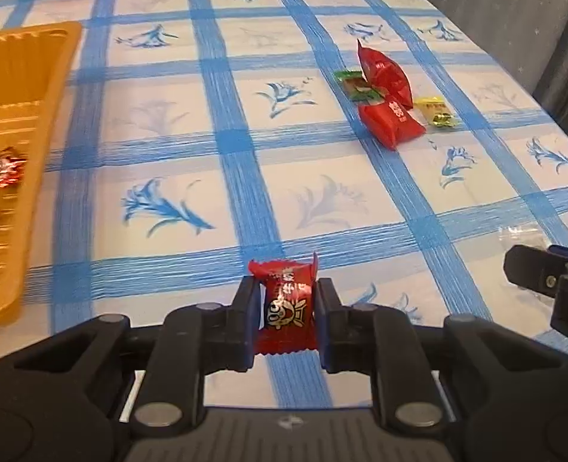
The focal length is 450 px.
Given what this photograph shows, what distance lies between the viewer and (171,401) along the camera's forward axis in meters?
0.067

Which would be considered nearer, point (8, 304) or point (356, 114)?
point (8, 304)

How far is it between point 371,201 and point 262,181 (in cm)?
7.8

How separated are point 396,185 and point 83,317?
23.4cm

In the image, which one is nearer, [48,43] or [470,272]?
[470,272]

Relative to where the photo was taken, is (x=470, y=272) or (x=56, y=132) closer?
(x=470, y=272)

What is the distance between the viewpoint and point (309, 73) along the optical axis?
40.6 centimetres

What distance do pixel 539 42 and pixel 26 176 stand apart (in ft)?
4.140

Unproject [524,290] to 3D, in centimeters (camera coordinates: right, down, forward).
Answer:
(16.5, 4.5, 27.5)

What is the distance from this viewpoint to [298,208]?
0.303 metres

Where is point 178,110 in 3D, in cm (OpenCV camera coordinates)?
(-8.7, -9.8, 35.1)

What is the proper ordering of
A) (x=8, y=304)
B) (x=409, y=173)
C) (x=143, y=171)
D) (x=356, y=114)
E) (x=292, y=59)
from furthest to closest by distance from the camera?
(x=292, y=59), (x=356, y=114), (x=409, y=173), (x=143, y=171), (x=8, y=304)

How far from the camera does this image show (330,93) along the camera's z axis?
390 millimetres

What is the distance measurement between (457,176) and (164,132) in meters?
0.236

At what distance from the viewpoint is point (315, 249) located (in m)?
0.283

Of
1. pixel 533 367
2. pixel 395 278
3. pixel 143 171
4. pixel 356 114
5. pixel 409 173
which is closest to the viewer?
pixel 533 367

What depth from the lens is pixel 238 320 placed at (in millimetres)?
106

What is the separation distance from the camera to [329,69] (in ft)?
1.353

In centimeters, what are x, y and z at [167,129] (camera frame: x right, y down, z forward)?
(-9.2, -7.9, 33.6)

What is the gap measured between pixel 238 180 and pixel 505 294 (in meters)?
0.202

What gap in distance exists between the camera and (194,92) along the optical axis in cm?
36.8

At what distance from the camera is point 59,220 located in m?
0.271

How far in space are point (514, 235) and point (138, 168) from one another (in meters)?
0.283
